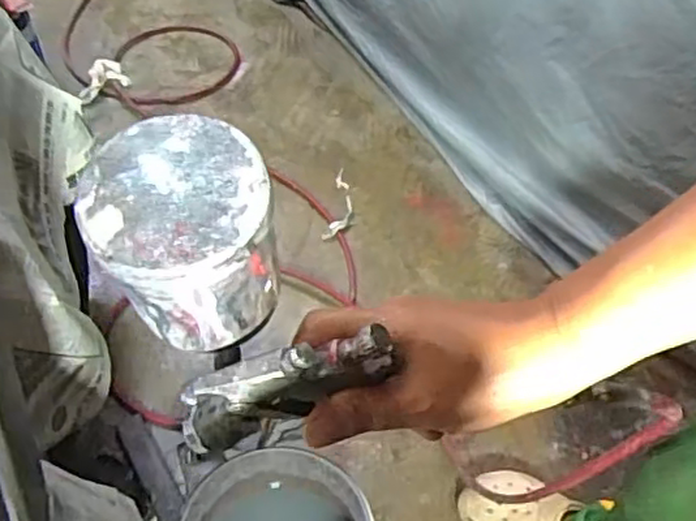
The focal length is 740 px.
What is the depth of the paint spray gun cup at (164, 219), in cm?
33.2
